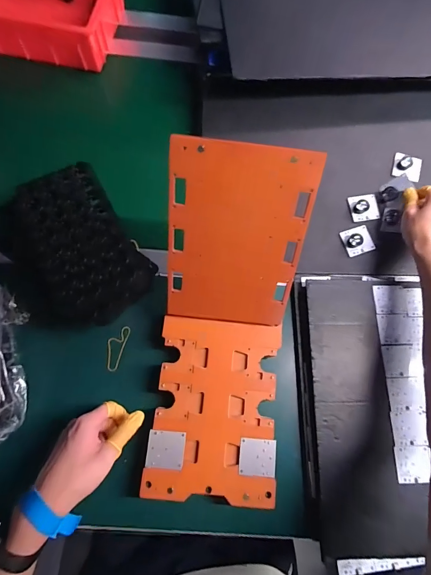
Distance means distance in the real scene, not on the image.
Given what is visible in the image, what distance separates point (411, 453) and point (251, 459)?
0.701 feet

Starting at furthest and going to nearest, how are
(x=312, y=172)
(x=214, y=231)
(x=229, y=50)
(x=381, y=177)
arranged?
(x=381, y=177), (x=229, y=50), (x=214, y=231), (x=312, y=172)

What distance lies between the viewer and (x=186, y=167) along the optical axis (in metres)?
0.355

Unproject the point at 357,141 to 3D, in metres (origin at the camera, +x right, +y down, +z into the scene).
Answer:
(0.270, -0.277, 0.630)

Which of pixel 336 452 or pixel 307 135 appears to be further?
pixel 307 135

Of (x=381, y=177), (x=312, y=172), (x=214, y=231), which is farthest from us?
(x=381, y=177)

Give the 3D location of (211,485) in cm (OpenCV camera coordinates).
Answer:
(-0.5, 24.9, 41.8)

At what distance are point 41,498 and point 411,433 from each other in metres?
0.453

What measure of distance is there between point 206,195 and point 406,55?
1.749 feet

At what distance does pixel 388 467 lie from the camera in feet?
1.424

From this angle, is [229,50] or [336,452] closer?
[336,452]

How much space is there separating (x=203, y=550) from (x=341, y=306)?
15.75 inches

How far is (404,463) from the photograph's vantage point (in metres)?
0.434

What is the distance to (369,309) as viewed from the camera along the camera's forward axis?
19.66 inches

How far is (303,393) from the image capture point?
1.560ft

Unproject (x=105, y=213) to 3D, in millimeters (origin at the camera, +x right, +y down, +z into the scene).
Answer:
(-147, -99, 450)

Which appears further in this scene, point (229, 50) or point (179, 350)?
point (229, 50)

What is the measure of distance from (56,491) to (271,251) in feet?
1.143

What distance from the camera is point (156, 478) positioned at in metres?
0.416

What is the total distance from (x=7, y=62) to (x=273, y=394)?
2.546ft

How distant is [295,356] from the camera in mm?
498

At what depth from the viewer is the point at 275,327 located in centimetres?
47.7

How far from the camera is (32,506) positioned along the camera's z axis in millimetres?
338
